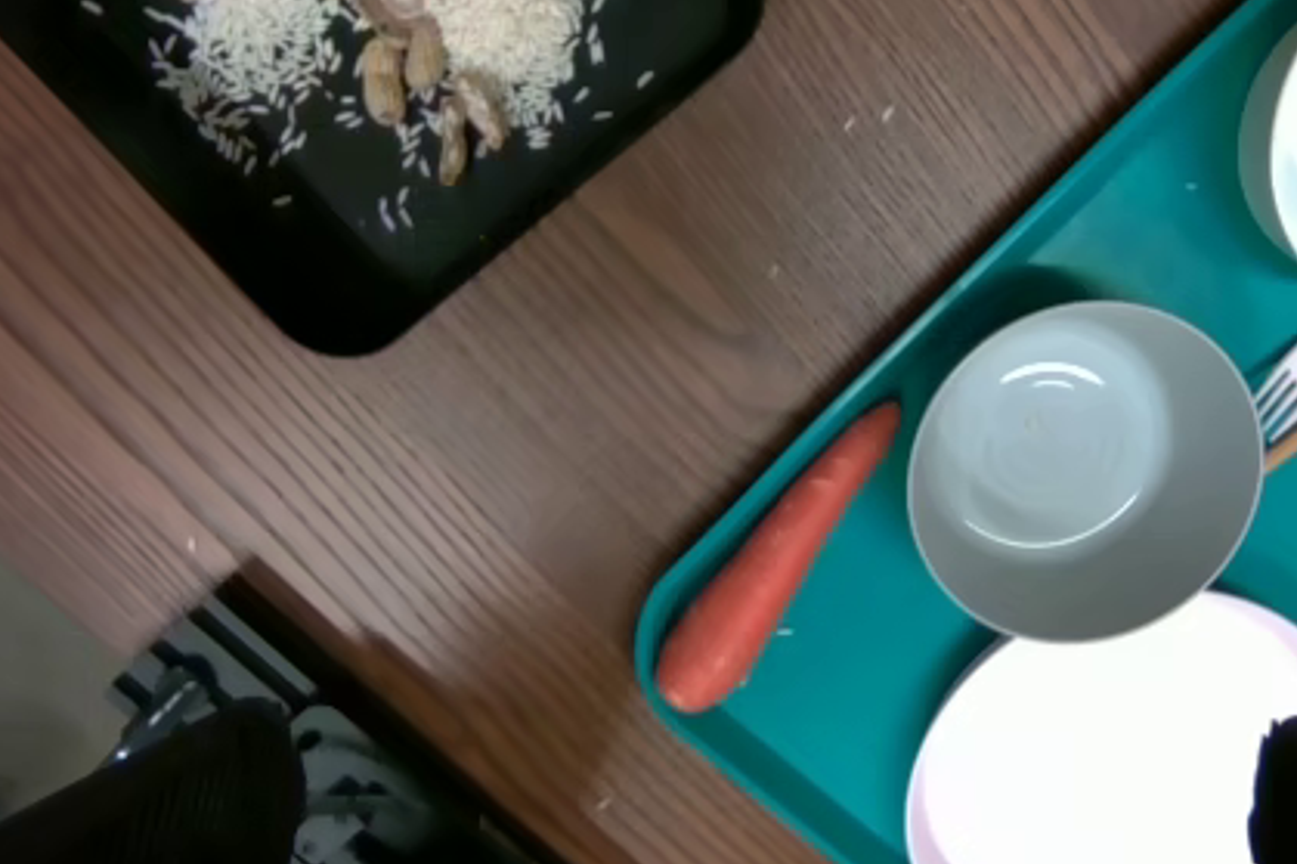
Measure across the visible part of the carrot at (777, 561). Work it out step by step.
True size ≈ 13.5 cm
Endpoints: (670, 705), (895, 405)
Size in the image = sqrt((895 - 670)^2 + (705 - 405)^2) = 375 px
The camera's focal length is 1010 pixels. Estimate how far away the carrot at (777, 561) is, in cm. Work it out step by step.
Distance from the camera = focal length * true size / size in the image = 1010 * 13.5 / 375 = 36.4 cm
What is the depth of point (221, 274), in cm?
34.4
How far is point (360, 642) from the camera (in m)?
0.382
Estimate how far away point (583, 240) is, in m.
0.350
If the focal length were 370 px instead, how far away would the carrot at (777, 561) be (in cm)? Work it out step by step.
Distance from the camera = focal length * true size / size in the image = 370 * 13.5 / 375 = 13.3 cm
